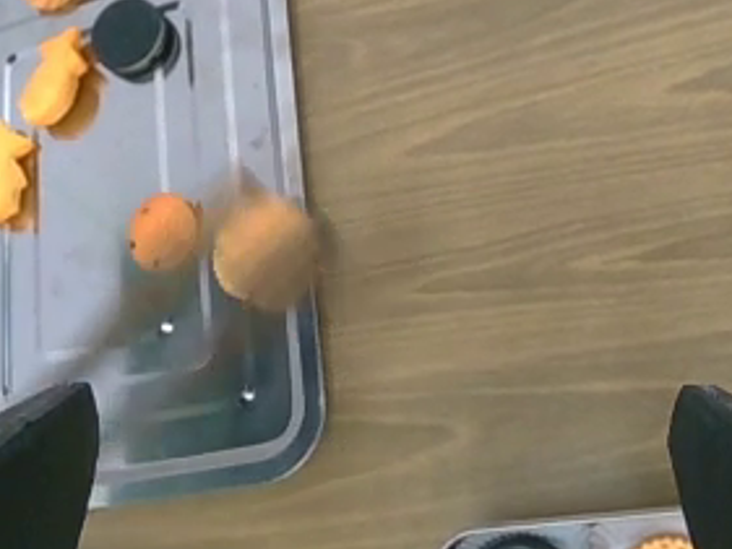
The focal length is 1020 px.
Q1. Find the distance between the spot at pixel (92, 199) and the camera.
A1. ~59.3 centimetres

Q2. How far back from the lens is the spot at pixel (608, 22)?
A2. ~50.9 centimetres

Q3. Quick check: how far is the spot at pixel (92, 199) from the spot at pixel (243, 258)?
A3. ~12.1 centimetres

Q4. Guess how far the spot at pixel (712, 331) is from the lens.
A4. ~45.7 centimetres

Q5. Judge whether the spot at pixel (587, 487) lies more than 98 centimetres away from the camera.
A5. no

Q6. Between the spot at pixel (712, 331) and the spot at pixel (587, 487), how far is it?
A6. ~9.0 centimetres

